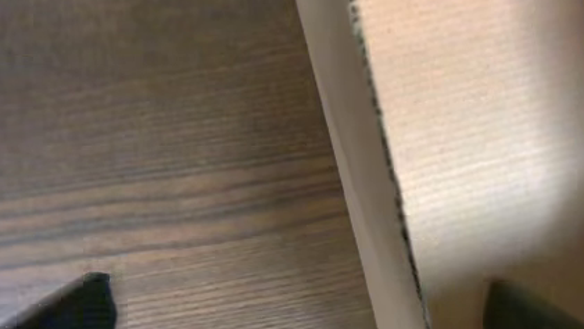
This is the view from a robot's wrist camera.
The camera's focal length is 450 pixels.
What's the depth of the spot at (147, 49) in this frame? In m, please. Number only.
0.180
Out of the spot at (88, 288) and the spot at (486, 36), which is closer in?
spot at (88, 288)
Distance of the spot at (475, 71) from the lens? In m, please. Number only.
0.180
Is the spot at (211, 7) more distant from the camera than 0.09m? Return a boolean.
True
The spot at (10, 67) is less than 0.07m from camera, true? Return a boolean.
False
0.1m — is the spot at (232, 164) closer than that to the camera? Return a boolean.
False
